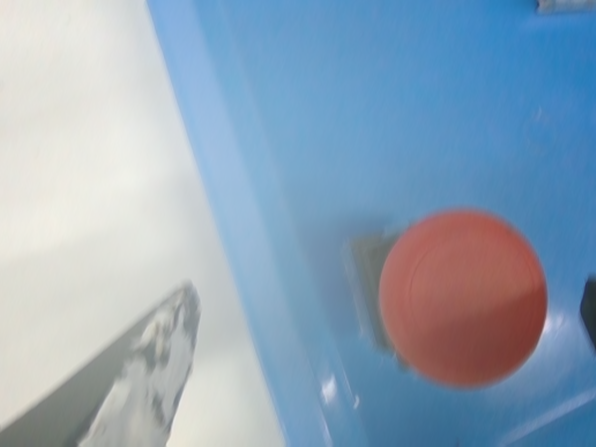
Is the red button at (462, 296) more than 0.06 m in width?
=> no
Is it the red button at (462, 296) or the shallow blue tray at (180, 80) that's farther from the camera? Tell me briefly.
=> The shallow blue tray is the more distant one.
